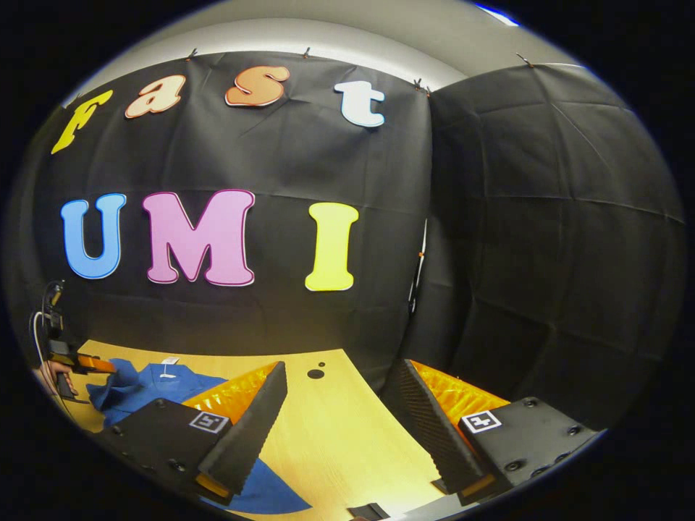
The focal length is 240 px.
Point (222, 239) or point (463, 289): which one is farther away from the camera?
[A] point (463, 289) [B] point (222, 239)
[A]
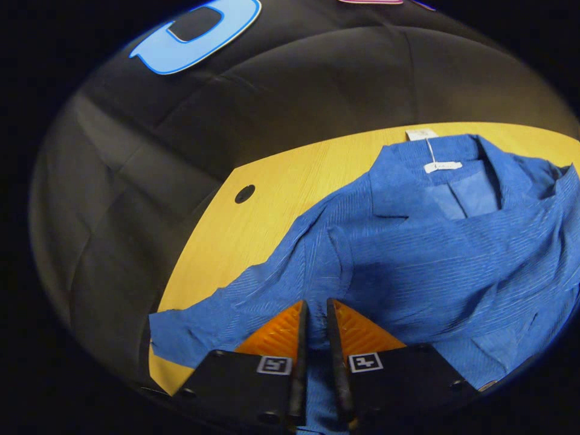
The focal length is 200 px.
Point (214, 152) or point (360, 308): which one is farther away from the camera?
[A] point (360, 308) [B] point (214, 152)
[B]
